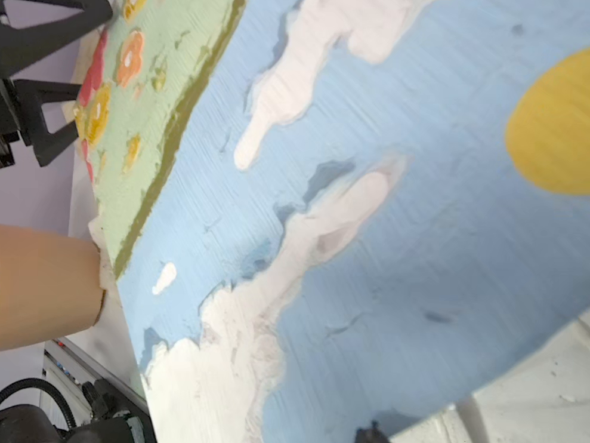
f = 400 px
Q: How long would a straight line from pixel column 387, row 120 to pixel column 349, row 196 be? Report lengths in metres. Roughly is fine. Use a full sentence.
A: The actual distance between pixel column 387, row 120 and pixel column 349, row 196 is close to 0.02 metres.
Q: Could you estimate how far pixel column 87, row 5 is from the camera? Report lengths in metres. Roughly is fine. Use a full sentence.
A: Measured from the camera, pixel column 87, row 5 is 0.22 metres away.
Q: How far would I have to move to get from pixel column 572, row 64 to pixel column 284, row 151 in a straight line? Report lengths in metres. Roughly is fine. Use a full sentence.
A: The real-world distance between pixel column 572, row 64 and pixel column 284, row 151 is approximately 0.08 metres.
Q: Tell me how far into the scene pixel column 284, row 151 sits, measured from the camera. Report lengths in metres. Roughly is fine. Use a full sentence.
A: Pixel column 284, row 151 sits 0.14 metres from the camera.
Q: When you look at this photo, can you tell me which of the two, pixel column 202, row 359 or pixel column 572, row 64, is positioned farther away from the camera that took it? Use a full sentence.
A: Between pixel column 202, row 359 and pixel column 572, row 64, the greater distance from the camera belongs to pixel column 202, row 359.
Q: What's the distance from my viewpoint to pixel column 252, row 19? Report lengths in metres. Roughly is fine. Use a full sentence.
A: The distance from the camera to pixel column 252, row 19 is 0.15 metres.
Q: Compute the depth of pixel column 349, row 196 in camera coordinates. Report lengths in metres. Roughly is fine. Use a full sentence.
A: From the lens, pixel column 349, row 196 is about 0.12 metres away.
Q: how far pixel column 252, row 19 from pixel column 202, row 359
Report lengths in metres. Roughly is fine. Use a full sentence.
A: The estimated distance from pixel column 202, row 359 to pixel column 252, row 19 is 0.12 metres.
